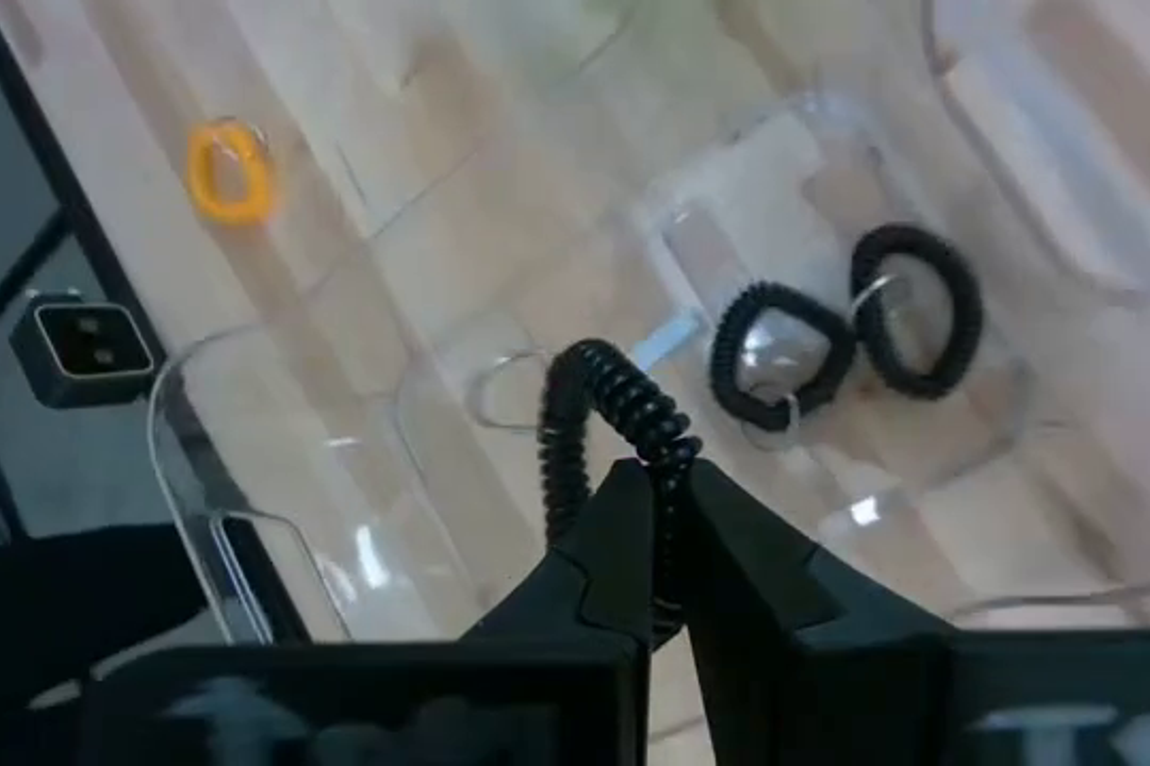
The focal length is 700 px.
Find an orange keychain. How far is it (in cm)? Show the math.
Pixel: (226, 137)
Edge pixels: (231, 120), (231, 224)
Apparent size = 224 − 120 = 104 px
Physical size ≈ 5.0 cm
Depth = focal length × physical size / apparent size = 700 × 5.0 / 104 = 33.7 cm
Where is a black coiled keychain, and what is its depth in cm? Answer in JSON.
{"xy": [597, 381], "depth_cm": 11.5}
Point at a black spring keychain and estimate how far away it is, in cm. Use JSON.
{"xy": [895, 241], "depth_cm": 22.6}
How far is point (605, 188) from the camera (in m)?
0.272
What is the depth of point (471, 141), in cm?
29.3
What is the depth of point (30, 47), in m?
0.396
